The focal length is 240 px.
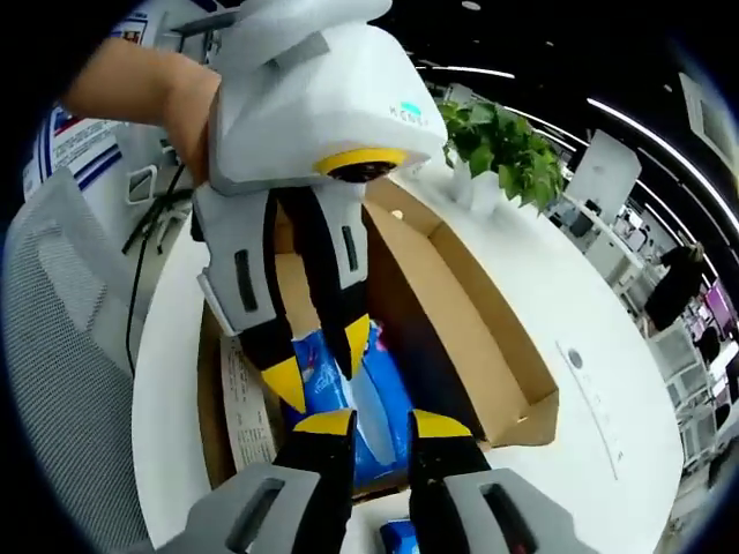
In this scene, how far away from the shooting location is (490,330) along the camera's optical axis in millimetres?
281

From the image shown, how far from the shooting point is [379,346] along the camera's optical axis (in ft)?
0.656

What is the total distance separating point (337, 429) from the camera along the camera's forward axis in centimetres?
8.4

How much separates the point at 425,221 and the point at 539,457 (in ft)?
1.181

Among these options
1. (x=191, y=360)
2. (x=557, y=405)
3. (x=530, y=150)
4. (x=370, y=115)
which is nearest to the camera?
(x=370, y=115)

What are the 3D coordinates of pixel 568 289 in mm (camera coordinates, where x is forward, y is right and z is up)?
(460, 451, 18)

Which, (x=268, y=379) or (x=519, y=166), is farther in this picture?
(x=519, y=166)

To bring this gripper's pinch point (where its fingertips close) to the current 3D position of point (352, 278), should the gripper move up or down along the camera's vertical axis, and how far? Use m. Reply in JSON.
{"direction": "up", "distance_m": 0.065}

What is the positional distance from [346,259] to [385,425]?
10.7 centimetres

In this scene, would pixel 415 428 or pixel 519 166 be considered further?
pixel 519 166

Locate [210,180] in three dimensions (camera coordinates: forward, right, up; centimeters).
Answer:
(6.5, -6.1, 4.2)

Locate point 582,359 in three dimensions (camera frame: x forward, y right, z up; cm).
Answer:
(31.0, 35.4, -11.0)

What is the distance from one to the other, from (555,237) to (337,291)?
0.897m

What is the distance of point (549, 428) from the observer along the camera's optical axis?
11.0 centimetres

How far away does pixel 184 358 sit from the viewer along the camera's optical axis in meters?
0.179

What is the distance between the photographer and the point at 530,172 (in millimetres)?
413

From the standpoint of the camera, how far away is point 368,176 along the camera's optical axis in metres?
0.068

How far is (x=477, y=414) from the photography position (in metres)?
0.127

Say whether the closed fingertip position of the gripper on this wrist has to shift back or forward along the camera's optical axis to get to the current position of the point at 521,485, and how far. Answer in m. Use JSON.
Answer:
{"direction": "back", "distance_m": 0.086}

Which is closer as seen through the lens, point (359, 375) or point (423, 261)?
point (359, 375)

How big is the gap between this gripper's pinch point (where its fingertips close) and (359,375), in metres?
0.042

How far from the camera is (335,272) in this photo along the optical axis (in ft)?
0.425

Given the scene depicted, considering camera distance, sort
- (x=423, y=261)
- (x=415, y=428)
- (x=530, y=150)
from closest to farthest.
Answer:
1. (x=415, y=428)
2. (x=423, y=261)
3. (x=530, y=150)

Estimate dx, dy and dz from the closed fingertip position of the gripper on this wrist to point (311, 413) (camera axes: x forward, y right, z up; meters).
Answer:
(0.013, -0.056, -0.020)

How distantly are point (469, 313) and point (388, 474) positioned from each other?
19.9 cm

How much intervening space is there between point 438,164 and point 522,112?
5861 millimetres

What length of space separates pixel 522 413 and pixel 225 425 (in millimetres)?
243
